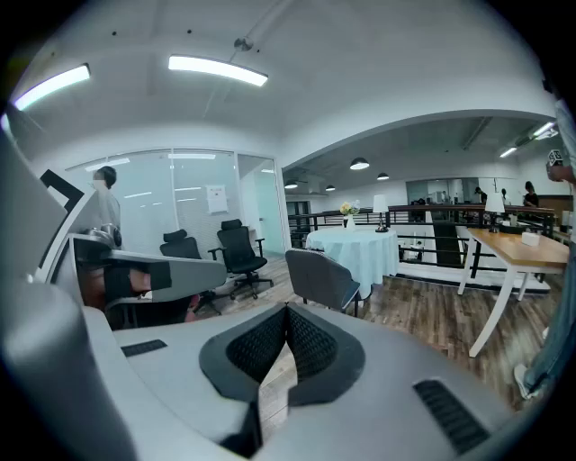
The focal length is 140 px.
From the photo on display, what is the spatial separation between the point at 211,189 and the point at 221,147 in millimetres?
836

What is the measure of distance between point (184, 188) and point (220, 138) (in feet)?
3.714

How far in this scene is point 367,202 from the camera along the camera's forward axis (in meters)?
5.647

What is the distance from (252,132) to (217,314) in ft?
10.591

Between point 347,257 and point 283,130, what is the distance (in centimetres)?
314.2

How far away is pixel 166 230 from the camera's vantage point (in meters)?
1.603

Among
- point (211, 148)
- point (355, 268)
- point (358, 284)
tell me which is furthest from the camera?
point (211, 148)

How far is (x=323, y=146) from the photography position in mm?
2103

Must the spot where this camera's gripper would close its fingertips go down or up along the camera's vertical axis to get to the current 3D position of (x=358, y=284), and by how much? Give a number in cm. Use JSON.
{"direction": "down", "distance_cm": 34.5}

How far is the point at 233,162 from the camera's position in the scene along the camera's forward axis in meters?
2.228

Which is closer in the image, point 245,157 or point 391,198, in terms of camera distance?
point 245,157

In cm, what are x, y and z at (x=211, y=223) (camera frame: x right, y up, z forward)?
(-124.5, 18.0, 201.7)

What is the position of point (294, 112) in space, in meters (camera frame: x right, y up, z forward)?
(0.138, 2.652, 2.348)

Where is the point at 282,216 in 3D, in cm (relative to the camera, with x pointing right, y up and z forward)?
(-13.8, 40.8, 300.9)

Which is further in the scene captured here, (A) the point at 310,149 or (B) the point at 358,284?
(A) the point at 310,149

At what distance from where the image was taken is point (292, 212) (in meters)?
6.490

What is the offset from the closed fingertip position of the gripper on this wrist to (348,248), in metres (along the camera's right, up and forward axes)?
(0.508, -0.057, 0.965)

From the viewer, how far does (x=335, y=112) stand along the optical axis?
1.763 m

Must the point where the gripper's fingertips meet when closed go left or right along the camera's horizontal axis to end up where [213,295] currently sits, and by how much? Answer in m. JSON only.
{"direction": "left", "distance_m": 1.099}

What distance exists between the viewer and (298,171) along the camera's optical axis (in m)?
5.629

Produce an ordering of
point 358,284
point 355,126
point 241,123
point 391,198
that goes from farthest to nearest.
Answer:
point 391,198 → point 241,123 → point 355,126 → point 358,284

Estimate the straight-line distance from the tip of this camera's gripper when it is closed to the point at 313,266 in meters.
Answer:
0.668

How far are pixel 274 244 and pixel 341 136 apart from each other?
2.660 meters

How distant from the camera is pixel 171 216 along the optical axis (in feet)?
5.409

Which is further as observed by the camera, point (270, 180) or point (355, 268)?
point (270, 180)

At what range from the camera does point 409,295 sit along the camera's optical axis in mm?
1173

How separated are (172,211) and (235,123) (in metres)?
2.022
